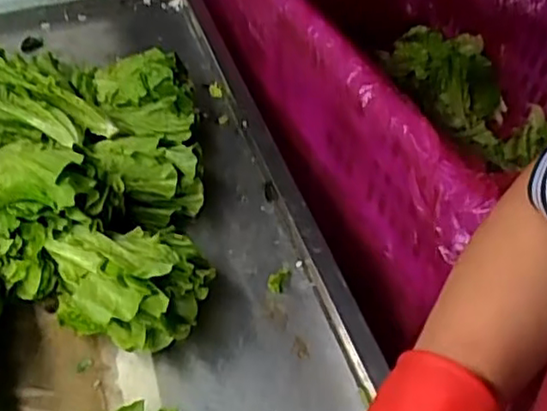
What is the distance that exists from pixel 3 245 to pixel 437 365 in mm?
319

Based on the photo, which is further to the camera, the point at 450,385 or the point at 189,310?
the point at 189,310

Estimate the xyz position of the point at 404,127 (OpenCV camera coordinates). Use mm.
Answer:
(97, -58, 498)

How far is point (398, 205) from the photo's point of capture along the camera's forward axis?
572mm

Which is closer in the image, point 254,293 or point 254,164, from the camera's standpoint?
point 254,293

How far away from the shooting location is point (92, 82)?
604mm

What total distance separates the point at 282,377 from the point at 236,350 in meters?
0.041

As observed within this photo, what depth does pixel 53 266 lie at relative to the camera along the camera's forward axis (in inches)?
19.47

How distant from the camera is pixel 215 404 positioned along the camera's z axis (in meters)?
0.467

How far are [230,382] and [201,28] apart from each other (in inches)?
15.60

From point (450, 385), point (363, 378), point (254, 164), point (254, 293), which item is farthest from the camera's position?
point (254, 164)

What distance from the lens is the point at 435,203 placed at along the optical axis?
49.3cm

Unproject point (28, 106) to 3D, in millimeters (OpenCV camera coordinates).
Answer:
(-204, -82, 545)

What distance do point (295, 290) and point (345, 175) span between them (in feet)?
0.497

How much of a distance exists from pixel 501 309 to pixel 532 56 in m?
0.566

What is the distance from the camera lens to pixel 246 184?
1.942 feet

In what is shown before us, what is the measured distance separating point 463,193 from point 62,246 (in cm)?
28.9

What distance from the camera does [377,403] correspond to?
0.336 meters

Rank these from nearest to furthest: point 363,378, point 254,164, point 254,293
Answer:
1. point 363,378
2. point 254,293
3. point 254,164

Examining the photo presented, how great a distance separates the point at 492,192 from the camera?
0.467m

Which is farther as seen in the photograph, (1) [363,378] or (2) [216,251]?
(2) [216,251]

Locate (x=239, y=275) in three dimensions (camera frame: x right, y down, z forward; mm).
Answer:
(-28, 56, 536)

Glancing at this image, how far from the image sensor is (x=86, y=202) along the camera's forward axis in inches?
18.79
